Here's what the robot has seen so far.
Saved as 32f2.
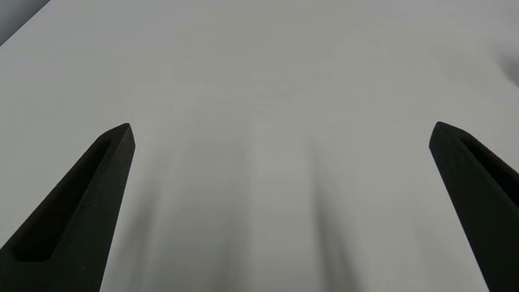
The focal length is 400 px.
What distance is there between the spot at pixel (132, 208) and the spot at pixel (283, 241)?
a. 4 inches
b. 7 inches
a
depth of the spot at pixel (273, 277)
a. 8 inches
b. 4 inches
a
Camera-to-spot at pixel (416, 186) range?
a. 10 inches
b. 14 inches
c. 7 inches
a
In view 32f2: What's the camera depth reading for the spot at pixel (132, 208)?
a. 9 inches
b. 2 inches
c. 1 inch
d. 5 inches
a
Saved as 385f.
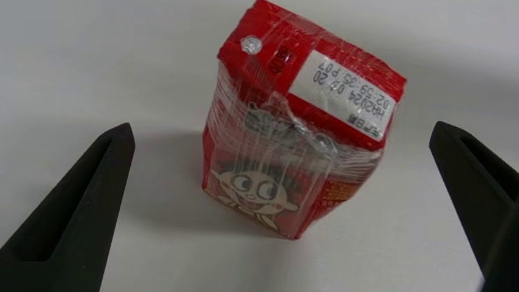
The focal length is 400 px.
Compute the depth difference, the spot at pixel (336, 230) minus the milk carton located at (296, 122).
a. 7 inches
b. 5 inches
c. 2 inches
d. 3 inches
d
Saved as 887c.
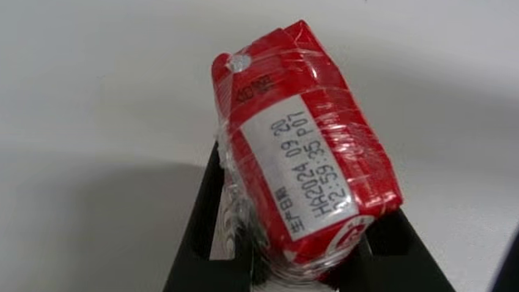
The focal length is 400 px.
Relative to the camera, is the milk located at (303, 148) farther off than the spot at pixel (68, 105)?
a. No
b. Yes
a
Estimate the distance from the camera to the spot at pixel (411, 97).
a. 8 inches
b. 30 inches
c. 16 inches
a
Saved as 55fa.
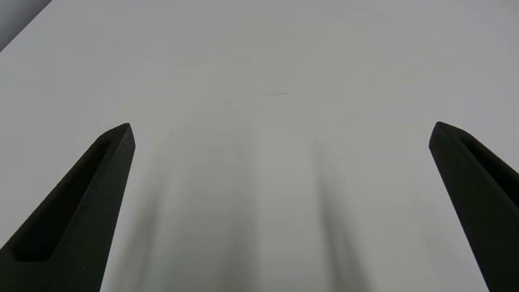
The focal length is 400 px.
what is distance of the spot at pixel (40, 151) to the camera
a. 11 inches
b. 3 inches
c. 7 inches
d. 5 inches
a
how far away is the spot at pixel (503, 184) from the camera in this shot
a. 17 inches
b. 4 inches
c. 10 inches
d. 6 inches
b
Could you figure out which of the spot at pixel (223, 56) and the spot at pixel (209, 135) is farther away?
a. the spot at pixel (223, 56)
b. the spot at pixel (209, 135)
a
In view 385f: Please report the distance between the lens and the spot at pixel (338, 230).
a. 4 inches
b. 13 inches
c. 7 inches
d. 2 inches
c
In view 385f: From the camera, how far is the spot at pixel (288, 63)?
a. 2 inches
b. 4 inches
b
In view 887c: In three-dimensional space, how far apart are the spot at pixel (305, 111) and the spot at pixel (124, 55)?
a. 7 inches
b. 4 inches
b
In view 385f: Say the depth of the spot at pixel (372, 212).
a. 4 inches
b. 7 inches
b
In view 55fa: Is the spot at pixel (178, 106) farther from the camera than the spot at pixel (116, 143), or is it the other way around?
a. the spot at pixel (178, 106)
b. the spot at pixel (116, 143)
a
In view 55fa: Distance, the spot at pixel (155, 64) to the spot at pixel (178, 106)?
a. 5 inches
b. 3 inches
b
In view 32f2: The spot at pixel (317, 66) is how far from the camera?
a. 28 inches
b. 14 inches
b
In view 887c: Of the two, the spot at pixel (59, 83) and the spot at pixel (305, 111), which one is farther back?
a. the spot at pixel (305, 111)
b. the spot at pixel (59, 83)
b
